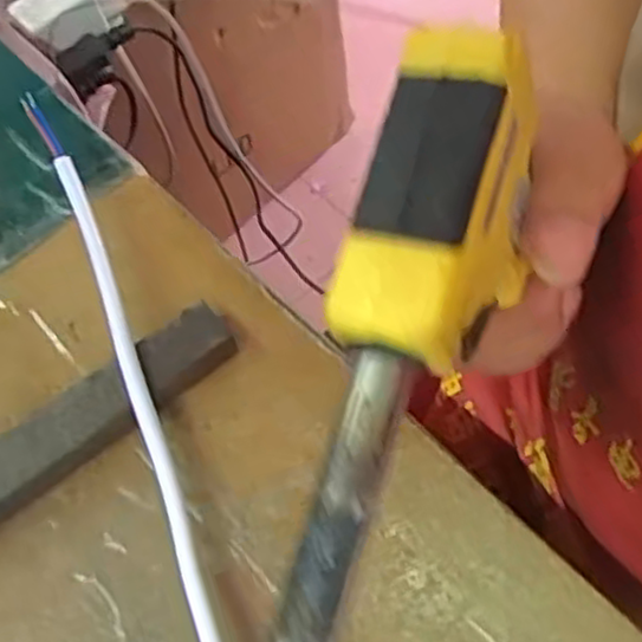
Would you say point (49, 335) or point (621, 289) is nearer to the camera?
point (621, 289)

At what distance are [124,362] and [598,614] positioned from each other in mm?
176

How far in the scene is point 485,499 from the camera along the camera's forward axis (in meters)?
0.274

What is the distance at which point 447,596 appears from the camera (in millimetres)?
261

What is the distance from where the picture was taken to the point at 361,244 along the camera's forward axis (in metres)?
0.182

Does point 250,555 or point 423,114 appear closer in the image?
point 423,114

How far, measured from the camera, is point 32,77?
0.376 meters

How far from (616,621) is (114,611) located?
0.157m

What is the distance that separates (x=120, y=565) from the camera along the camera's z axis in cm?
27.5

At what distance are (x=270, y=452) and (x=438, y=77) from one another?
5.84 inches

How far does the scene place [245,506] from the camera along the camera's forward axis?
27.9 centimetres

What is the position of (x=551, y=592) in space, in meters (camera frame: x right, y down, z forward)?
(0.073, 0.086, 0.260)

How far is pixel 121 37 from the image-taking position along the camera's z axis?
47.6 cm

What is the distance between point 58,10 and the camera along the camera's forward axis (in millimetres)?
468

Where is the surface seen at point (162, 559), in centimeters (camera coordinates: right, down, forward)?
(-5.1, 7.7, 27.5)

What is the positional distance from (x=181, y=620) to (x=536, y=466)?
15.8cm

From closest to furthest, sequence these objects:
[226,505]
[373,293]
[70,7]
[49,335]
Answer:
[373,293], [226,505], [49,335], [70,7]

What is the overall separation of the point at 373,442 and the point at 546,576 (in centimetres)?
11.8

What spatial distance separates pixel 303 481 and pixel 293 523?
14 mm

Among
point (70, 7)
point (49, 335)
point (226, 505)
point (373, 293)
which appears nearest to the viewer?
point (373, 293)

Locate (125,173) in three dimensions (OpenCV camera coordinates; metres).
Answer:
(-0.080, -0.061, 0.345)

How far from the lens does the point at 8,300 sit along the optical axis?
1.046 feet

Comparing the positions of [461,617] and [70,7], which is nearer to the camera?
[461,617]
